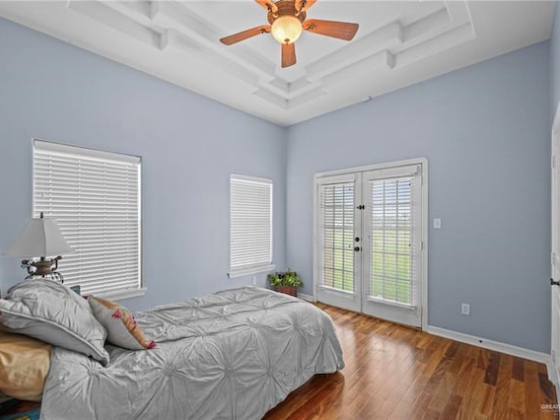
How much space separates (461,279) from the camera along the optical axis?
128 inches

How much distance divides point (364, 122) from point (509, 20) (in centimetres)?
187

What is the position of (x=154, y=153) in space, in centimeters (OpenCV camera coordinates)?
(-150, -68, 349)

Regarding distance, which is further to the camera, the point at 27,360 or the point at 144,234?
the point at 144,234

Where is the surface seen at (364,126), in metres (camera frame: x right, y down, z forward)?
(1.21, -1.19, 4.16)

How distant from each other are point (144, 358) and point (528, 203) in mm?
3509

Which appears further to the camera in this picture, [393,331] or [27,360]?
[393,331]

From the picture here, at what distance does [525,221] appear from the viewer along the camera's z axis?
2846 millimetres

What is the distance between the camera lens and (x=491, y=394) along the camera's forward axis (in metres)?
2.26

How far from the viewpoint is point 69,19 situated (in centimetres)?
252

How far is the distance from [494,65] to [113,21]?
3777 millimetres

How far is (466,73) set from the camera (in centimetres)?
324

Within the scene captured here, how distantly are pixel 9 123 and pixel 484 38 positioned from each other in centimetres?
436

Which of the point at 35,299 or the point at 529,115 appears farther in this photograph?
the point at 529,115

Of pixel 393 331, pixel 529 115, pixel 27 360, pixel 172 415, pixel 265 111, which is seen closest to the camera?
pixel 27 360

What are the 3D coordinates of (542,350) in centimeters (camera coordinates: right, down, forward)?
(249, 133, 275)

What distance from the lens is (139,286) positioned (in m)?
3.34

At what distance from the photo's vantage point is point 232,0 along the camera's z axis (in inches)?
101

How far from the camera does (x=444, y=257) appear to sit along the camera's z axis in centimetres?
338

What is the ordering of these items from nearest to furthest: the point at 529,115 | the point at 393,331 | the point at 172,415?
1. the point at 172,415
2. the point at 529,115
3. the point at 393,331

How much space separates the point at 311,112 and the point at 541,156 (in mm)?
2927

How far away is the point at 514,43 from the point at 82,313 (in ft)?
13.8

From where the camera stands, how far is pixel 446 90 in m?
3.39
